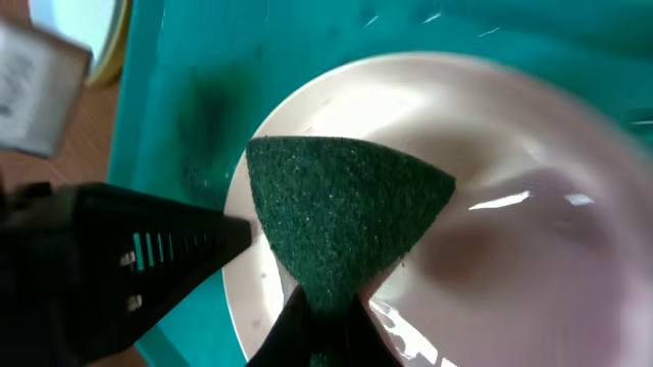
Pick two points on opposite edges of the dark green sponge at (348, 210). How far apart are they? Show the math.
Physical size ≈ 4.4 cm
Opposite edges: (277, 137), (396, 259)
Apparent size = √((396 - 277)² + (259 - 137)²) = 170 px
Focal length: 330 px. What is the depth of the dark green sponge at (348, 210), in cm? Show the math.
Distance from the camera = focal length × physical size / apparent size = 330 × 4.4 / 170 = 8.5 cm
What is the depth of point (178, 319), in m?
0.256
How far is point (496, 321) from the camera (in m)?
0.127
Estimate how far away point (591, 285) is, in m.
0.110
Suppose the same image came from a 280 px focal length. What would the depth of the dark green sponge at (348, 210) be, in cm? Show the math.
Distance from the camera = focal length × physical size / apparent size = 280 × 4.4 / 170 = 7.2 cm
